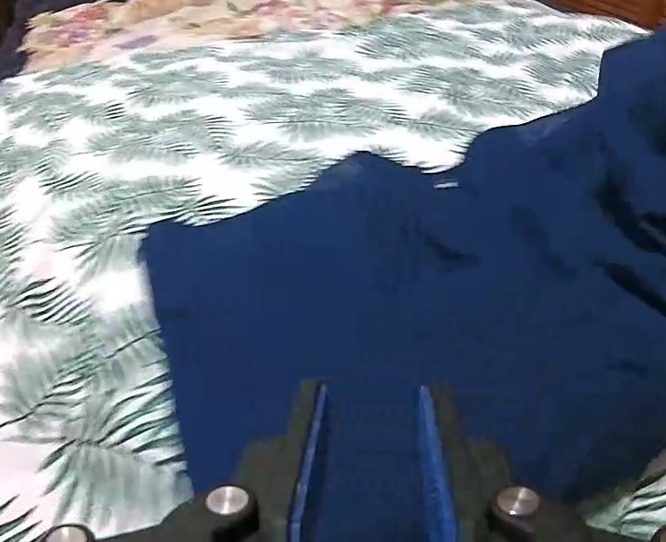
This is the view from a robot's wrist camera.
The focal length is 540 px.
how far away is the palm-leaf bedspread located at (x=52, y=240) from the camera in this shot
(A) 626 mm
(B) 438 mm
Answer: (B)
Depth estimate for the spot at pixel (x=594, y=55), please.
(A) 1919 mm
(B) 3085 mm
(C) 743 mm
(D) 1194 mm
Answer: (C)
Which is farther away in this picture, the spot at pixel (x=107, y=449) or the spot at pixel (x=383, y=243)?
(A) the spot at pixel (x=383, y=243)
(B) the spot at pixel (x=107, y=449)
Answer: (A)
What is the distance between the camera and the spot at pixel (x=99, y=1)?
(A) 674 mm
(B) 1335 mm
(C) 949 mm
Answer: (B)
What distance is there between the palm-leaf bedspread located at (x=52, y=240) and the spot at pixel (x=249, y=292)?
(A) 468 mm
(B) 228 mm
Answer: (B)
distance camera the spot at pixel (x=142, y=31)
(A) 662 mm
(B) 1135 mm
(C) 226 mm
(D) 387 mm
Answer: (B)
